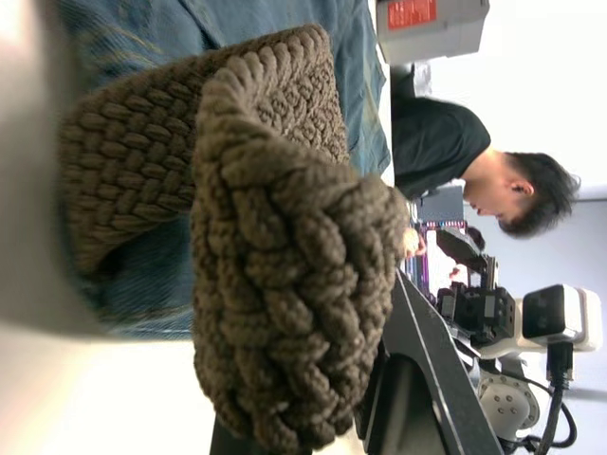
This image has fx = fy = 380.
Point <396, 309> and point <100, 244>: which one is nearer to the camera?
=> Point <396, 309>.
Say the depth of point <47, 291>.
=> 4.2 inches.
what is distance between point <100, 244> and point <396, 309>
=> 3.0 inches.
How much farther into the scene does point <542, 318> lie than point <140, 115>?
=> 8.3 inches.
